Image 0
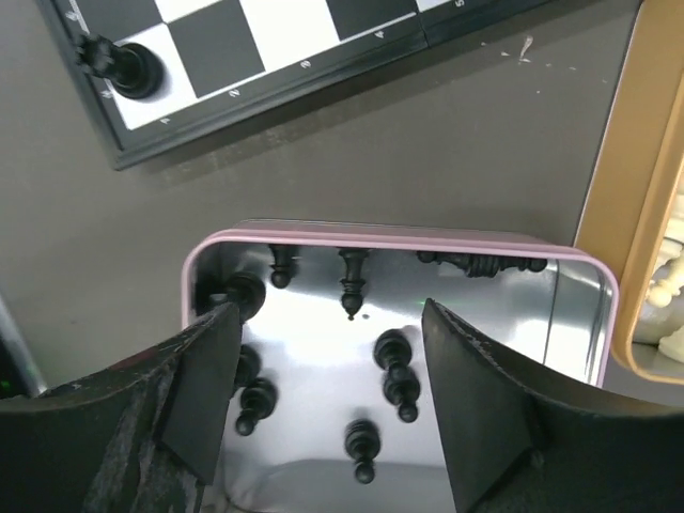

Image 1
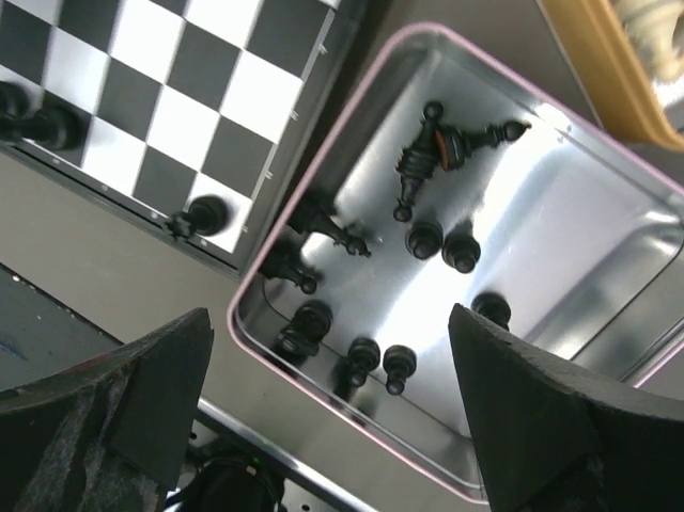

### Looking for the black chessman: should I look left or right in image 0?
left

